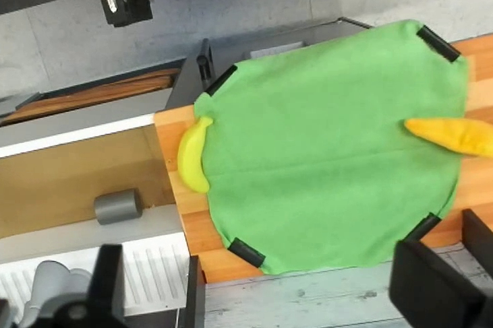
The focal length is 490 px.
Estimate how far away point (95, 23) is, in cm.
113.8
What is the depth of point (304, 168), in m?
0.584
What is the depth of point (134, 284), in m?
0.696
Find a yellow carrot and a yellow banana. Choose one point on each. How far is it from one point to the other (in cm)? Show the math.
Yellow carrot: pixel (464, 135), depth ≈ 52.7 cm
Yellow banana: pixel (193, 155), depth ≈ 56.8 cm
Offset in the image plane ≈ 28.8 cm
Depth offset = 56.8 − 52.7 = 4.1 cm
Total distance = √(offset in the image plane² + depth offset²) = √(28.8² + 4.1²) = 29.1 cm
